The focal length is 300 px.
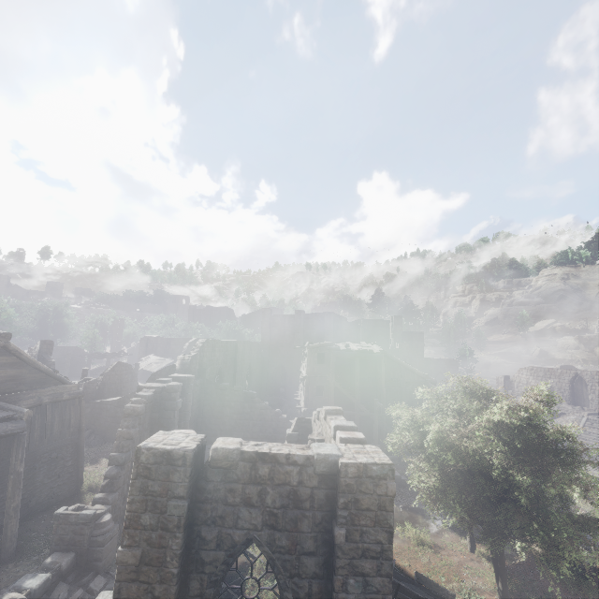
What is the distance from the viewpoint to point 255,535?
22.6ft

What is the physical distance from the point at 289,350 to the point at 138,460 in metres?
36.5

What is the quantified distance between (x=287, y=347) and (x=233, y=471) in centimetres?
3610

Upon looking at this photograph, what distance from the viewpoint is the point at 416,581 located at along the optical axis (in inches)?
489

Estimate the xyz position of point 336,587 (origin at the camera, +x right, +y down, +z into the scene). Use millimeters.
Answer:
(807, 6284, 6539)

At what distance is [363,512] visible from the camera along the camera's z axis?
6.80 metres

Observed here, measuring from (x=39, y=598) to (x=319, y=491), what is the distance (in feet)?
32.1

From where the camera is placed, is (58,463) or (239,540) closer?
(239,540)

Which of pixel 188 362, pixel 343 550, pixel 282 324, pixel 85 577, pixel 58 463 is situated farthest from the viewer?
pixel 282 324

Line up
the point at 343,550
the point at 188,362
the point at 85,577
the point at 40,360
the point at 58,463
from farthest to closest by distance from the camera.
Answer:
1. the point at 40,360
2. the point at 188,362
3. the point at 58,463
4. the point at 85,577
5. the point at 343,550

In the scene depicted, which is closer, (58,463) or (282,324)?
(58,463)

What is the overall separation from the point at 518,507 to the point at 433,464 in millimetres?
2858

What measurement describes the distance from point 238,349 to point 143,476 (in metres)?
27.1

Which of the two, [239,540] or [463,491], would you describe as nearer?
[239,540]

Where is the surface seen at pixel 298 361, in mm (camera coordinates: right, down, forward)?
(-197, 8754, 42125)

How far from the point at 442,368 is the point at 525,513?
46164mm

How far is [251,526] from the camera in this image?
273 inches

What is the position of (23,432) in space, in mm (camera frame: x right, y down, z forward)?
(-11446, 5539, 12438)

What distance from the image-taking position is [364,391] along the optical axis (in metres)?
28.7

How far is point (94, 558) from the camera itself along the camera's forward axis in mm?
10867

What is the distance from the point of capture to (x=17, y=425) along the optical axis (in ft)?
39.8

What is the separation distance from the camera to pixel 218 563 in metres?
6.77

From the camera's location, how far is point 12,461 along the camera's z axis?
12.0 meters
